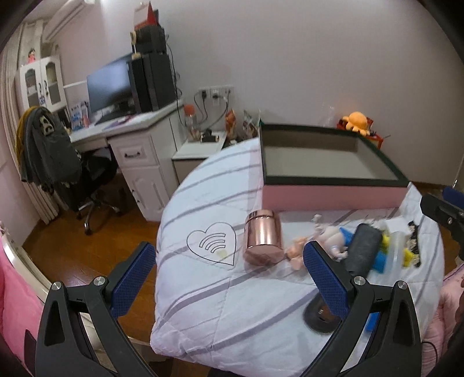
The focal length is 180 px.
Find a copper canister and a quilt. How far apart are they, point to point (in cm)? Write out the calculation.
Copper canister: at (262, 239), depth ≈ 17.9 cm
Quilt: at (203, 290), depth ≈ 17.0 cm
Offset across the image ≈ 8.4 cm
Depth offset = 17.9 - 17.0 = 0.9 cm
Total distance = sqrt(offset across the image^2 + depth offset^2) = sqrt(8.4^2 + 0.9^2) = 8.4 cm
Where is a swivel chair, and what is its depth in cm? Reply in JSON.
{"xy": [87, 180], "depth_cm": 100.0}
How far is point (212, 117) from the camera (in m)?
1.232
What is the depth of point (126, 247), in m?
1.061
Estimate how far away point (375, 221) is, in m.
0.213
